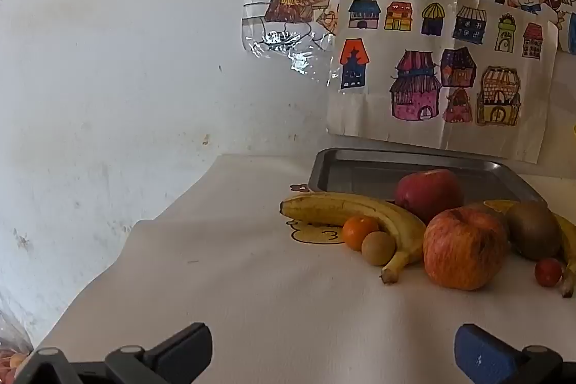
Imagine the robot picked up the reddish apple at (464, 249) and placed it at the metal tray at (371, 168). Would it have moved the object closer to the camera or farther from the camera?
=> farther
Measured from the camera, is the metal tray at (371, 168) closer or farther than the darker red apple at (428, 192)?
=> farther
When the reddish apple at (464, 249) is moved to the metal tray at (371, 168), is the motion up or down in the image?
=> up
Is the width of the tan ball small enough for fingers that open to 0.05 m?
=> yes
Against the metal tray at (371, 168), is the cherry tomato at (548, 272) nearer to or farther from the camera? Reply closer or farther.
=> closer
